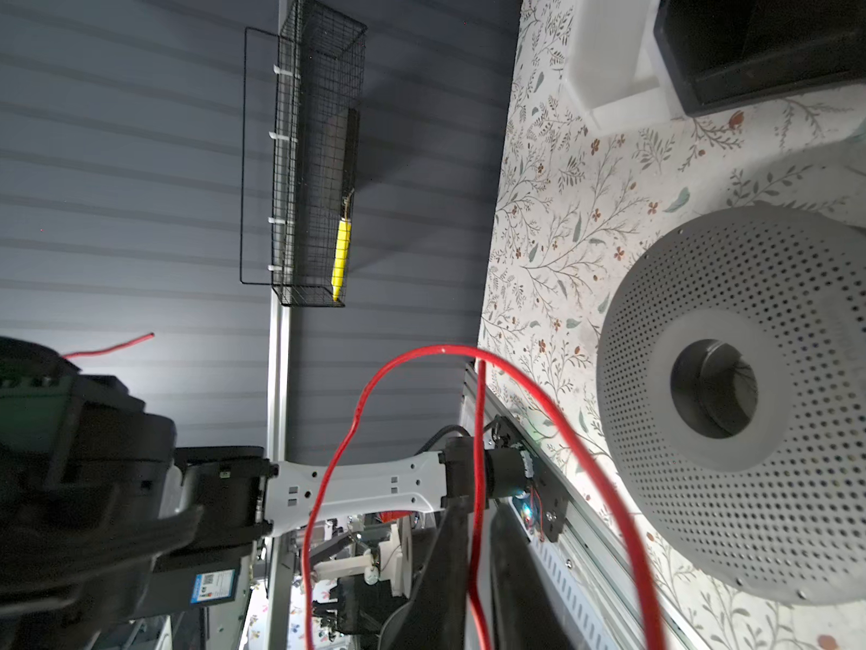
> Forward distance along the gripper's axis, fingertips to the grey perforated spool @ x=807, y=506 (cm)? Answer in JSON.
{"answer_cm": 5.1}
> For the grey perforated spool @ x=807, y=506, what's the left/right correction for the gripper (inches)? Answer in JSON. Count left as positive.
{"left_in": -6.1}
